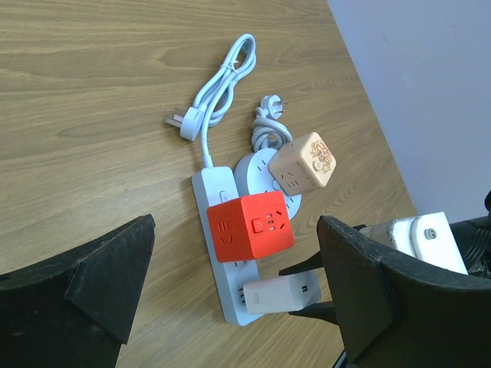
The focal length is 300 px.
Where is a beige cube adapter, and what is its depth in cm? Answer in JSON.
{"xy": [304, 162], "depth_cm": 35.0}
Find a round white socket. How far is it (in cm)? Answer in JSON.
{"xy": [261, 172], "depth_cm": 38.0}
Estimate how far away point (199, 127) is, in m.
0.351
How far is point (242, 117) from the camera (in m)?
0.433
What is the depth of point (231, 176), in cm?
35.1
